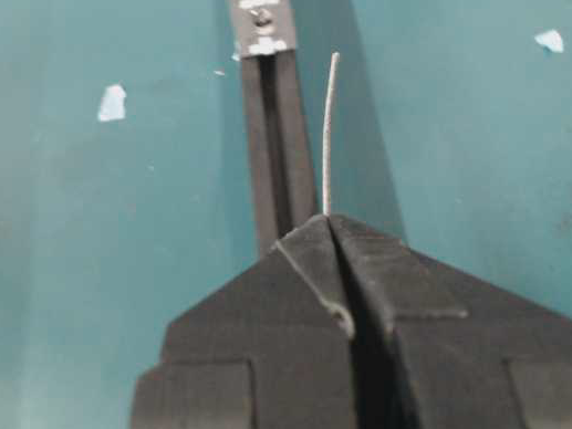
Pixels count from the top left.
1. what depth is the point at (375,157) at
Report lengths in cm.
26.5 centimetres
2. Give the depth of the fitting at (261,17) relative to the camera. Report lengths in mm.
234 millimetres
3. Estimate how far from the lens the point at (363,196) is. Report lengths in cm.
25.6 centimetres
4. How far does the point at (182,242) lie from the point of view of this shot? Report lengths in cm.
25.5 centimetres
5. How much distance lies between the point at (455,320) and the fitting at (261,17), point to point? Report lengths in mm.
167 millimetres
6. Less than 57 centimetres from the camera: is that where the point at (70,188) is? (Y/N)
Y
